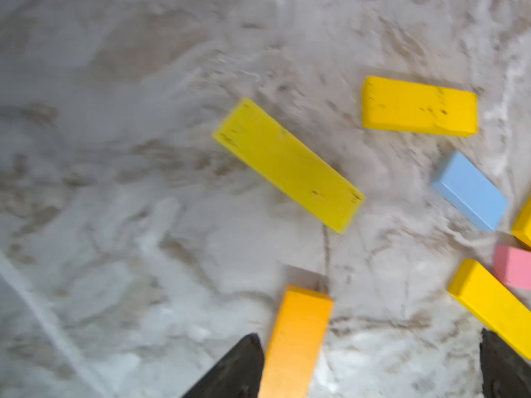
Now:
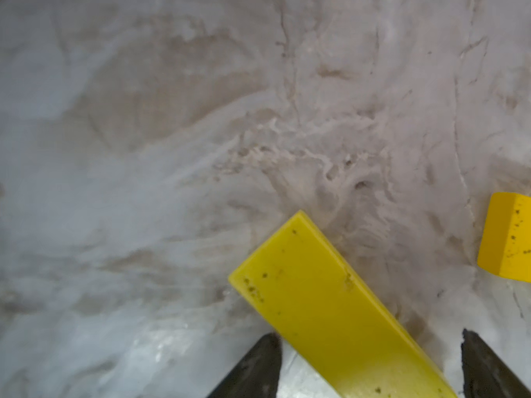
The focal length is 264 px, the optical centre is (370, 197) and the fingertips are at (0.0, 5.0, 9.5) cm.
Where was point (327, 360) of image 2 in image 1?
[280, 175]
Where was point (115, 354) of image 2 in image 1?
[147, 205]
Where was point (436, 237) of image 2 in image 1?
[335, 114]
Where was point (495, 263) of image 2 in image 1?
[365, 115]
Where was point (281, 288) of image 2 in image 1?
[244, 137]
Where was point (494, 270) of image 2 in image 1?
[367, 120]
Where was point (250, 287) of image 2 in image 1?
[226, 138]
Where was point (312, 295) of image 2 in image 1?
[263, 140]
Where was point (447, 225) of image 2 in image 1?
[340, 107]
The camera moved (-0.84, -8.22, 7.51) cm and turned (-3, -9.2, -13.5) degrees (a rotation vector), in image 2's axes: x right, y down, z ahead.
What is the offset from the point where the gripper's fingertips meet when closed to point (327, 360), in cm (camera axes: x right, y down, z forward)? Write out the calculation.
Same point in image 1: (280, 175)
Lens distortion: small
Without the rotation = (280, 175) rotated by (3, 9.2, 13.5) degrees = (333, 147)
Shift in y = 147 - 360 = -213 px
Pixels from centre = 147 - 197 = -50 px
Depth = (focal length * move down - pixels from centre * move ahead) / shift = (264 * (-8.22) - (-50) * 7.51) / (-213) = (-2170.08 - (-375.5)) / (-213) = -1794.58 / (-213) = 8.4 cm
Right of the camera: about -1.3 cm
Down from the camera: about 4.9 cm
From the fingertips = (right, down, depth) - fingertips = (-1.3, 4.9, 8.4) - (0.0, 5.0, 9.5) = (-1.3, -0.1, -1.1) cm
Between the fingers? yes
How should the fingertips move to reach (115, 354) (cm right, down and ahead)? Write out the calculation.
Same point in image 1: (147, 205)
Lens distortion: small
Without the rotation = (147, 205) rotated by (3, 9.2, 13.5) degrees = (216, 149)
Shift in y = 149 - 354 = -205 px
Pixels from centre = 149 - 197 = -48 px
Depth = (focal length * move down - pixels from centre * move ahead) / shift = (264 * (-8.22) - (-48) * 7.51) / (-205) = (-2170.08 - (-360.48)) / (-205) = -1809.6 / (-205) = 8.8 cm
Right of the camera: about -8.6 cm
Down from the camera: about 4.9 cm
From the fingertips = (right, down, depth) - fingertips = (-8.6, 4.9, 8.8) - (0.0, 5.0, 9.5) = (-8.6, -0.1, -0.7) cm
Between the fingers? no
